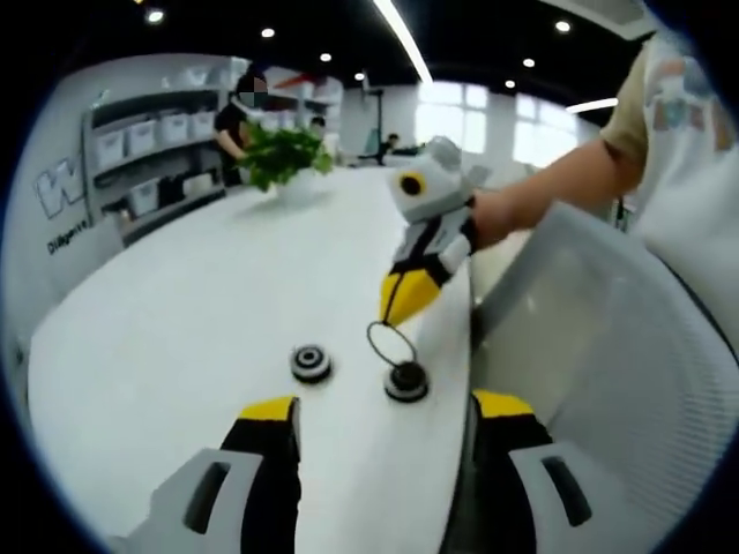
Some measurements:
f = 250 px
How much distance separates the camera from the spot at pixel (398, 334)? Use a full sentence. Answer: The spot at pixel (398, 334) has a depth from the camera of 288 mm.
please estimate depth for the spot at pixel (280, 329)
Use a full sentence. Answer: The range from the camera to the spot at pixel (280, 329) is 292 mm.
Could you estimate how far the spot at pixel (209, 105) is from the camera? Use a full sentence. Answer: The camera is separated from the spot at pixel (209, 105) by 1664 mm.
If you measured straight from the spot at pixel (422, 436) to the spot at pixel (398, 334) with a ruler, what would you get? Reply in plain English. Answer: Straight-line distance, the spot at pixel (422, 436) to the spot at pixel (398, 334): 130 mm.
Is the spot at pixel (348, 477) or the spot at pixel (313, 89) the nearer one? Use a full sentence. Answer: The spot at pixel (348, 477) and the spot at pixel (313, 89) differ in depth, and the closer of them is the spot at pixel (348, 477).
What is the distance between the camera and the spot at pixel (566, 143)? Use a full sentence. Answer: From the lens, the spot at pixel (566, 143) is about 3313 mm away.
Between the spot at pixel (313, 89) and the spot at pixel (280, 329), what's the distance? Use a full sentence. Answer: Measured point to point, the spot at pixel (313, 89) and the spot at pixel (280, 329) are 4181 mm apart.
